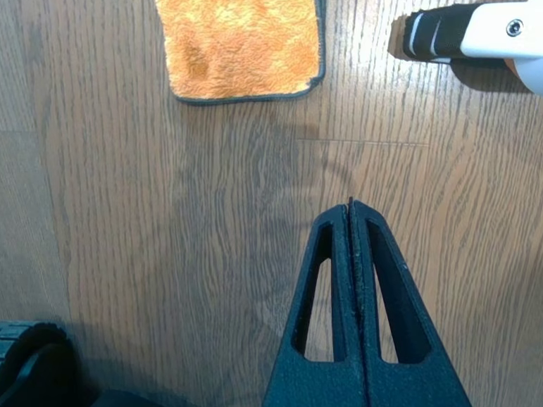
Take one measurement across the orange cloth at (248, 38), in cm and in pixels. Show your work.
Actual size ≈ 13.7 cm
Opposite edges: (164, 41), (319, 37)
Apparent size = √((319 - 164)² + (41 - 37)²) = 155 px
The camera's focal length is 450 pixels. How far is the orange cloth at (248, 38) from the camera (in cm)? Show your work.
Distance = focal length · actual size / apparent size = 450 · 13.7 / 155 = 39.8 cm
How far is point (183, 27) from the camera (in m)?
0.393
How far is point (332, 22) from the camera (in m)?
0.391
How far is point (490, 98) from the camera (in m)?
0.410
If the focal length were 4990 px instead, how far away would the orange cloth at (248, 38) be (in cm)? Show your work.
Distance = focal length · actual size / apparent size = 4990 · 13.7 / 155 = 441.1 cm
